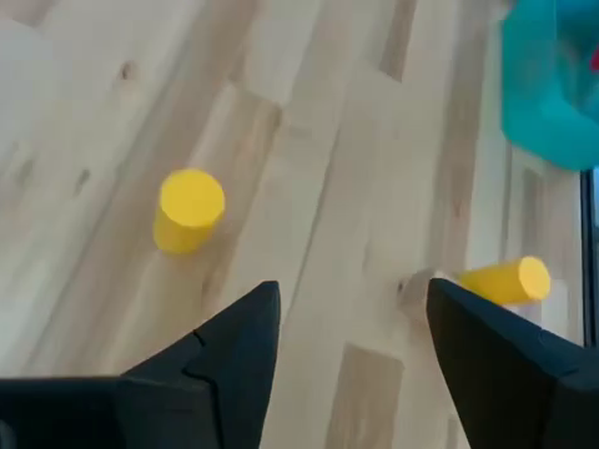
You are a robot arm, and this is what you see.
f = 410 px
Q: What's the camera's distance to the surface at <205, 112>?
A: 271 mm or so.
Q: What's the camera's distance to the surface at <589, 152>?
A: 368 mm or so.
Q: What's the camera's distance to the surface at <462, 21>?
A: 410 mm or so.
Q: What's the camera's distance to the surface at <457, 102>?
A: 371 mm or so.
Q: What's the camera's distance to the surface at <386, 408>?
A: 260 mm or so.
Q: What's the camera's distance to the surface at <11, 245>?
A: 210 mm or so.
